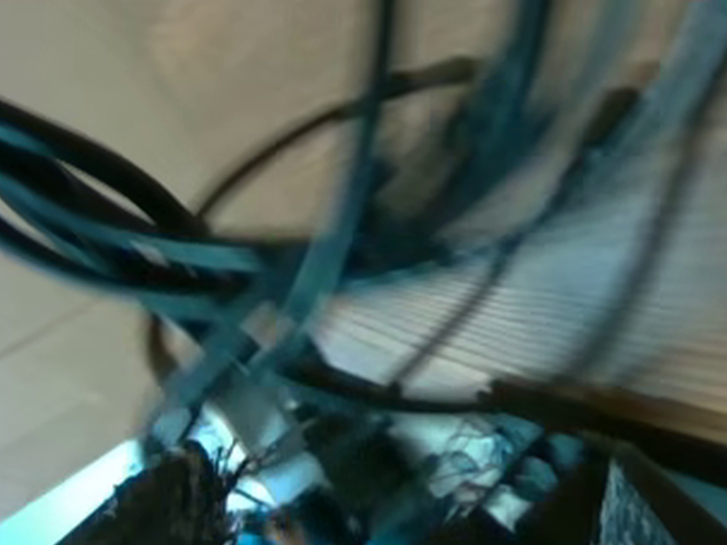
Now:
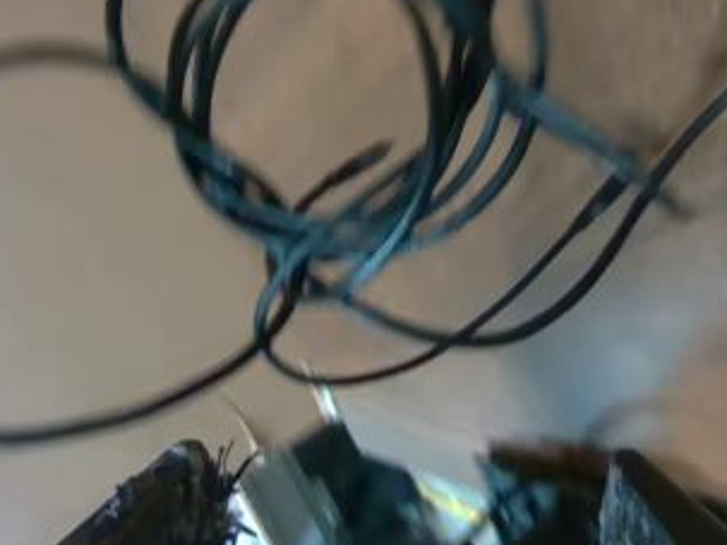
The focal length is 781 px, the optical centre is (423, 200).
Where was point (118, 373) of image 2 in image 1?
[62, 294]
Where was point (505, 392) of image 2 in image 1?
[516, 325]
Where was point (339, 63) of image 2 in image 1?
out of view
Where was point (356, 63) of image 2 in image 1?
out of view
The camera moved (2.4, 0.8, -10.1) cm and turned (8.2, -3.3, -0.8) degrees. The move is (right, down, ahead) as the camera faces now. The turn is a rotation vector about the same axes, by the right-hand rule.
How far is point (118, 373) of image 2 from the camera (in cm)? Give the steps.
In image 1: (62, 294)
Lens distortion: small
With the camera's turn undone = (62, 294) rotated by (-8.2, 3.3, 0.8) degrees = (104, 402)
Shift in y = 402 - 373 = 29 px
Pixels from centre = 402 - 200 = 202 px
Depth = (focal length * move down - pixels from centre * move ahead) / shift = (781 * 0.8 - 202 * (-10.1)) / 29 = (624.8 - (-2040.2)) / 29 = 2665 / 29 = 91.9 cm
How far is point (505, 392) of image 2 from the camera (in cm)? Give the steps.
In image 1: (516, 325)
Lens distortion: small
With the camera's turn undone = (516, 325) rotated by (-8.2, 3.3, 0.8) degrees = (563, 447)
Shift in x = 563 - 505 = 58 px
Pixels from centre = 563 - 423 = 140 px
Depth = (focal length * move right - pixels from centre * move ahead) / shift = (781 * 2.4 - 140 * (-10.1)) / 58 = (1874.4 - (-1414)) / 58 = 3288.4 / 58 = 56.7 cm
